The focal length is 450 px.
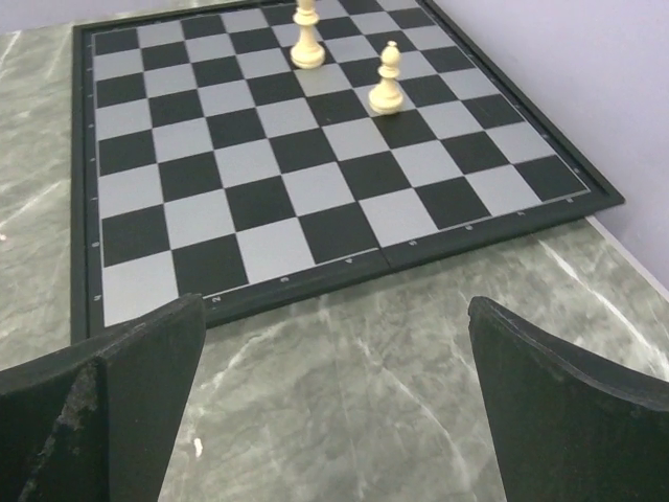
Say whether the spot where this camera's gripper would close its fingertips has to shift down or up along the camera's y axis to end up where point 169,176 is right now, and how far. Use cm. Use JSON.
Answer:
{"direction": "up", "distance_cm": 6.4}

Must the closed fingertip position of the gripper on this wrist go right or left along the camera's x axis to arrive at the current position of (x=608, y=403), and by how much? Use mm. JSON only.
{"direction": "right", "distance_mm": 41}

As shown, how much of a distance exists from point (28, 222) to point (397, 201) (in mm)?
230

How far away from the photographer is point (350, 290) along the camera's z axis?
25.6 centimetres

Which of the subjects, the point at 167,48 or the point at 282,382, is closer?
the point at 282,382

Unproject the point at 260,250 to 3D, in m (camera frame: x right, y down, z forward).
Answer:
(-0.040, 0.000, 0.249)

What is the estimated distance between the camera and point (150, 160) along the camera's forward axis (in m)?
0.291

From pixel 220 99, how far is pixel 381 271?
18.1cm

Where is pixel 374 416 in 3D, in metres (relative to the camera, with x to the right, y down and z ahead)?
(0.019, 0.078, 0.214)

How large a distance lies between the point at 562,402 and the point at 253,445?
6.35 inches

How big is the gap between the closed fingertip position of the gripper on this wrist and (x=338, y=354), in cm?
9.1

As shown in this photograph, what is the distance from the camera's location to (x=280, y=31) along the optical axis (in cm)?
38.2

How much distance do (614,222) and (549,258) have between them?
0.083m

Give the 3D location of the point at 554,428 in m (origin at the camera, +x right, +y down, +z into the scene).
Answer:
(0.042, 0.034, 0.085)

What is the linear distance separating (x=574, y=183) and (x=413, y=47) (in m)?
0.178

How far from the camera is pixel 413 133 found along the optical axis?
1.004 feet

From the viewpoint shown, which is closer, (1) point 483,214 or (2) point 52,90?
(1) point 483,214

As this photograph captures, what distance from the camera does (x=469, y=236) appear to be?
0.254 meters

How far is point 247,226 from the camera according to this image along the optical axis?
25.9 centimetres

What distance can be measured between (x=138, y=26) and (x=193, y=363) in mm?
359

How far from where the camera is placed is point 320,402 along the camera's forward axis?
219 millimetres

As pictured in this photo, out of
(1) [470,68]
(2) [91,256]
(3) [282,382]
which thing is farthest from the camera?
(1) [470,68]

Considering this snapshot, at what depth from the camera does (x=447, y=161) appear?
291mm

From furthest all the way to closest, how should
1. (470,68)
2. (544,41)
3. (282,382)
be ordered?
1. (470,68)
2. (544,41)
3. (282,382)

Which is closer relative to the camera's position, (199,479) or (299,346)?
(199,479)

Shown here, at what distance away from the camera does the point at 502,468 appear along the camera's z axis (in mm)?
116

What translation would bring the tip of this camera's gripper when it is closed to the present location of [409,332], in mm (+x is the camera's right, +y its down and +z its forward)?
(39, 25, 91)
